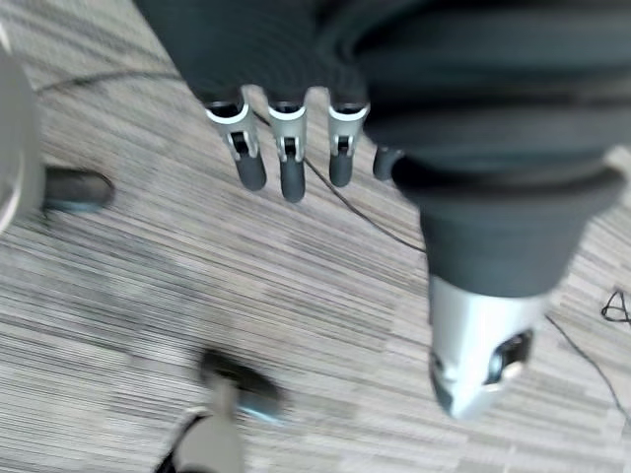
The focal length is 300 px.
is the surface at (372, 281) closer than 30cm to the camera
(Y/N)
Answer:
N
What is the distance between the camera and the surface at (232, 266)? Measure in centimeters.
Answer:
56.3
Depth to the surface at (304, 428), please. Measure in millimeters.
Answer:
633
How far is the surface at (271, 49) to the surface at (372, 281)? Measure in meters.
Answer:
0.605
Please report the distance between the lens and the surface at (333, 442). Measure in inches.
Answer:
25.9
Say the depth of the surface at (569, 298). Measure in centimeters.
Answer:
84.3
